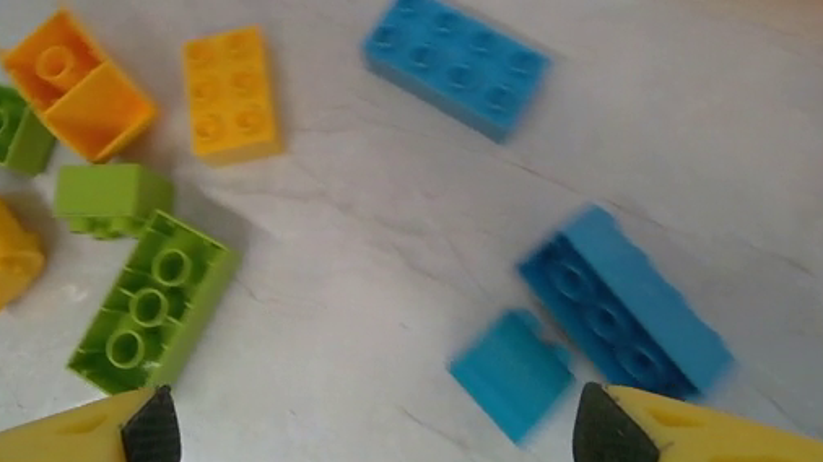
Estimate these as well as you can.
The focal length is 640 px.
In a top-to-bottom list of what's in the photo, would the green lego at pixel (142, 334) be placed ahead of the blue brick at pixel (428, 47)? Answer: no
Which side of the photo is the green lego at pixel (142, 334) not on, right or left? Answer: right
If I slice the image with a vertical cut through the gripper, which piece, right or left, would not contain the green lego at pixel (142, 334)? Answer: right
